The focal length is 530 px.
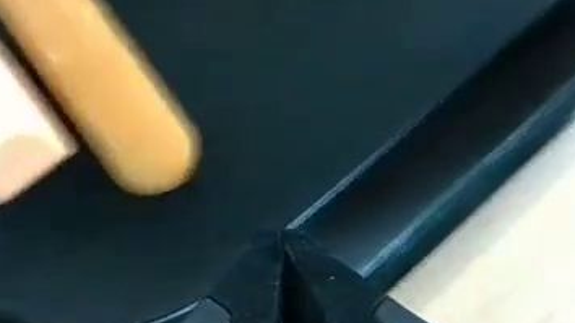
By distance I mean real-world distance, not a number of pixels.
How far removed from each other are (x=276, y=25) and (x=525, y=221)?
11.3 cm

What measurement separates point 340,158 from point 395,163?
15 millimetres

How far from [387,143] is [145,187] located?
0.229ft

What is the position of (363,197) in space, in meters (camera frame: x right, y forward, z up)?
(0.020, 0.143, -0.010)

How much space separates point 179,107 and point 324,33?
43mm

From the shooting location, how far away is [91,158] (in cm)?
11.7

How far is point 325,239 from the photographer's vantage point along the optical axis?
138 mm

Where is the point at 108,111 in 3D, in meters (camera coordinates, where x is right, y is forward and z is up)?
(-0.039, 0.112, 0.011)

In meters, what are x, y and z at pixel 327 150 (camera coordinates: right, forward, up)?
(0.010, 0.145, 0.003)

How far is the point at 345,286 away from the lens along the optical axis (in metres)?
0.080

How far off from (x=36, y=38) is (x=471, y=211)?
0.369 ft

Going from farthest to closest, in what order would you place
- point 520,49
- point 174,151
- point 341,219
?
1. point 520,49
2. point 341,219
3. point 174,151

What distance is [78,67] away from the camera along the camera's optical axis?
10.8 centimetres

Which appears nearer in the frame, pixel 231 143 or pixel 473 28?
pixel 231 143

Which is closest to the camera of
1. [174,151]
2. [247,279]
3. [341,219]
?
[247,279]

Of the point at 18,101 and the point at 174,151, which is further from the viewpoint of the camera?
the point at 174,151

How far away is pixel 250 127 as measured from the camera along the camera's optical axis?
0.438 feet

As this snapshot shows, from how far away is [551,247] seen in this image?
19.4 centimetres

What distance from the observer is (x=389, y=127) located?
0.152 meters

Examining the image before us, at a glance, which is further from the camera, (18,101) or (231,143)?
(231,143)

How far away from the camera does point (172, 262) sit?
131 millimetres

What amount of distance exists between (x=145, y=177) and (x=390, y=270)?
6.3 centimetres

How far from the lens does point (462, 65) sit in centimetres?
15.9
